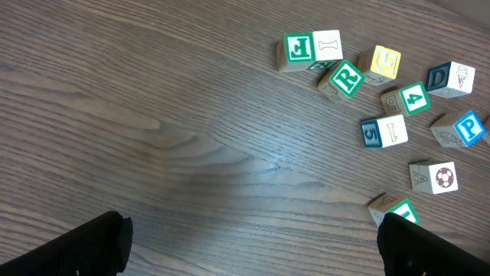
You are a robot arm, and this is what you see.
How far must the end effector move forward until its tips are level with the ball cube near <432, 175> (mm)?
about 145 millimeters

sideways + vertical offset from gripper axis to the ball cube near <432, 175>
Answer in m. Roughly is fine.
0.20 meters to the right / 0.08 meters down

